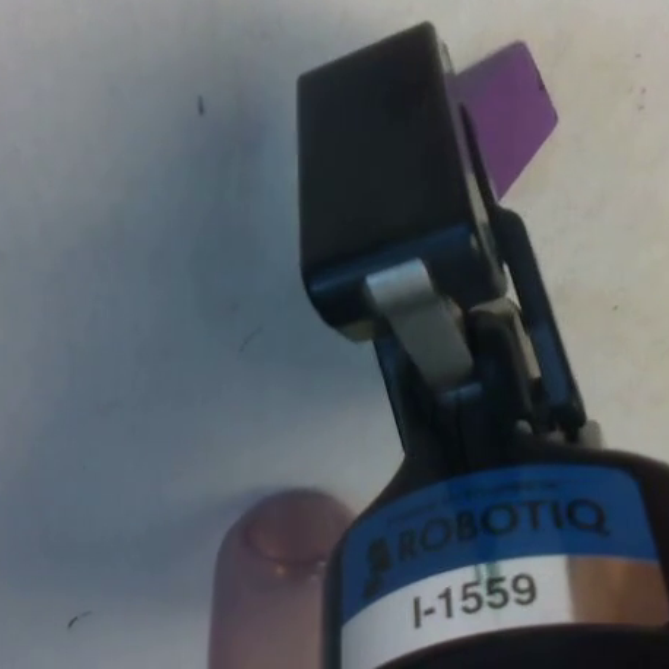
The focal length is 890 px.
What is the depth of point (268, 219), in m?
0.278
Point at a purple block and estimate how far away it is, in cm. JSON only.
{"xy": [501, 91], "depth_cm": 24.5}
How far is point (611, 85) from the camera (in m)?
0.258
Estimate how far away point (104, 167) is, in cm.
26.3
